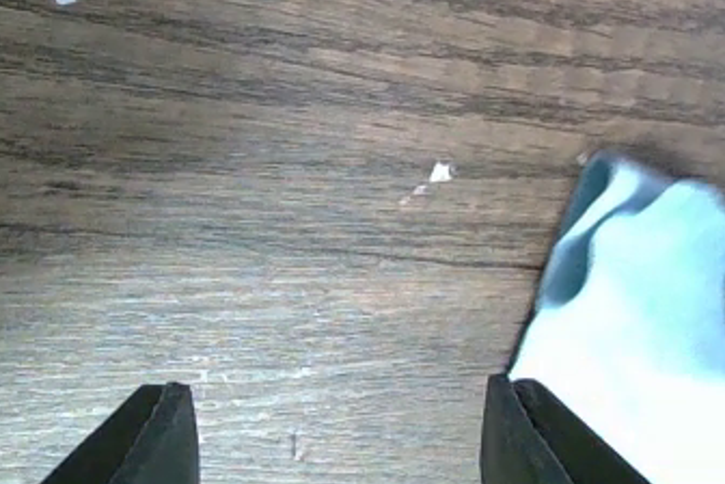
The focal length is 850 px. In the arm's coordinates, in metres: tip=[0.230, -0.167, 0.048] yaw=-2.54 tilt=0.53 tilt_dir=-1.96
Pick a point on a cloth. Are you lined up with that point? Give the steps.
Cloth: pixel (633, 342)
Where the gripper would land: (222, 305)
Gap right in the picture ≈ 0.085 m
Gap up in the picture ≈ -0.022 m
Picture right, in the arm's axes = (cos(yaw), sin(yaw)) = (cos(-2.54), sin(-2.54)) = (-0.824, -0.566)
Picture up, in the arm's axes = (-sin(yaw), cos(yaw)) = (0.566, -0.824)
Move = gap right × picture right + gap up × picture up = 0.085 × (-0.824, -0.566) + (-0.022) × (0.566, -0.824) = (-0.082, -0.030) m
Goal = tip + move = (0.230, -0.167) + (-0.082, -0.030) = (0.148, -0.197) m
Length of the move = √((-0.082)² + (-0.030)²) = 0.087 m
Lined up (within 0.02 m)? 0.087 ≥ 0.02, so no
